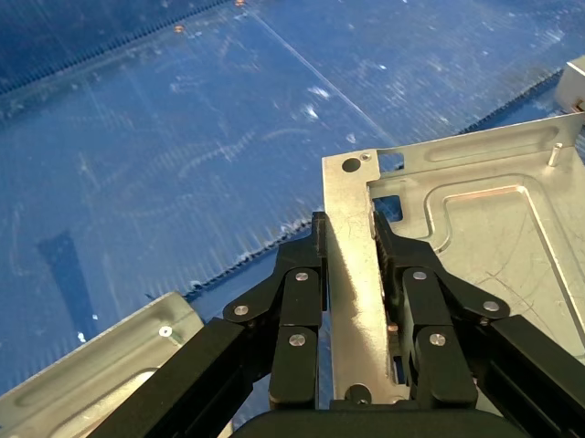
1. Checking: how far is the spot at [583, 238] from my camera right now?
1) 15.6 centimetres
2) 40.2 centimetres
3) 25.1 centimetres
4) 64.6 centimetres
1) 15.6 centimetres
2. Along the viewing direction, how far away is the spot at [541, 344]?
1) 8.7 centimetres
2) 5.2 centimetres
1) 8.7 centimetres
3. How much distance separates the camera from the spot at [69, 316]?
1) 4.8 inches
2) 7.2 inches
2) 7.2 inches
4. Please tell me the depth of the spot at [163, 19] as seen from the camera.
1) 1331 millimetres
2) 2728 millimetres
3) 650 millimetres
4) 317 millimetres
4) 317 millimetres
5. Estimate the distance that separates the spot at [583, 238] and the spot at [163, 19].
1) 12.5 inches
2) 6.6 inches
1) 12.5 inches
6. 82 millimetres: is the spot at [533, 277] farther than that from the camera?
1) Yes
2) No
1) Yes
